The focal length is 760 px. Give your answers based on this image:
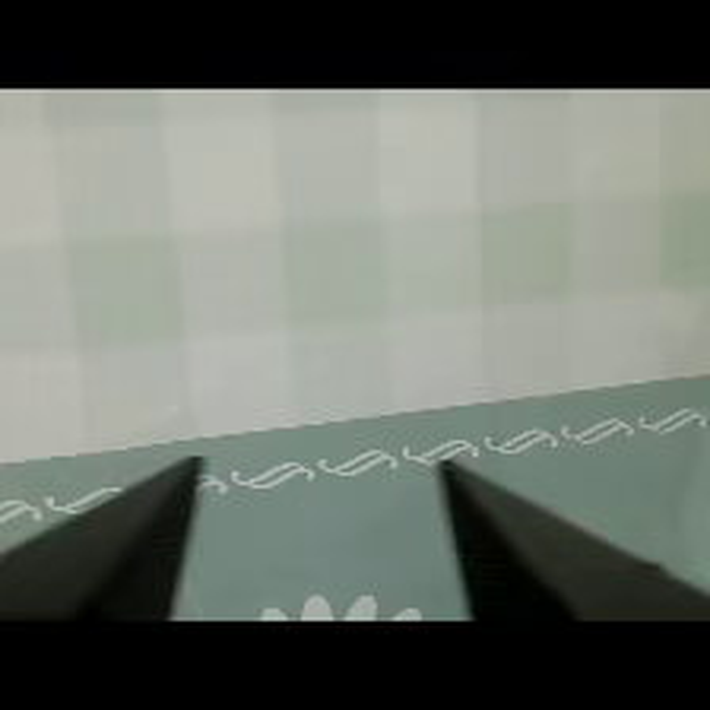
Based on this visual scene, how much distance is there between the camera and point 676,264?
0.31 metres

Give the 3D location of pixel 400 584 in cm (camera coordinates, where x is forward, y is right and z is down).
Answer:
(31.9, 2.9, 9.1)

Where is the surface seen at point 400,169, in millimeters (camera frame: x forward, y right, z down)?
(287, 26, -75)

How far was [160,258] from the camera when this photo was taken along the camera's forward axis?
27.8 centimetres

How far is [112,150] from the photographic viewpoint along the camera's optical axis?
10.53 inches

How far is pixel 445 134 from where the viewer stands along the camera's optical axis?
28.7 centimetres

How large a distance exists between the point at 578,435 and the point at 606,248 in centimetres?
7.8

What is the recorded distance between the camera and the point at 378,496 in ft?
1.02

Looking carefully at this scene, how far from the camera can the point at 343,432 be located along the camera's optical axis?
0.994 feet

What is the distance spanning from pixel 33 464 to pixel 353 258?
0.14 metres

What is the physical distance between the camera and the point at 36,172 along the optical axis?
265mm

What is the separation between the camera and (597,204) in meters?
0.30

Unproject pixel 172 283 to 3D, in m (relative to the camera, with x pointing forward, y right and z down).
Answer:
(0.280, -0.058, -0.031)

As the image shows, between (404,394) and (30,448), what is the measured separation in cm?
14.4

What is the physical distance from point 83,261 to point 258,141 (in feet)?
0.25

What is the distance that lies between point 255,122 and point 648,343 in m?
0.18

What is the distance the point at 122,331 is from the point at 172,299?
0.072ft

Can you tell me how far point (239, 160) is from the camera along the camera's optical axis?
0.28 m
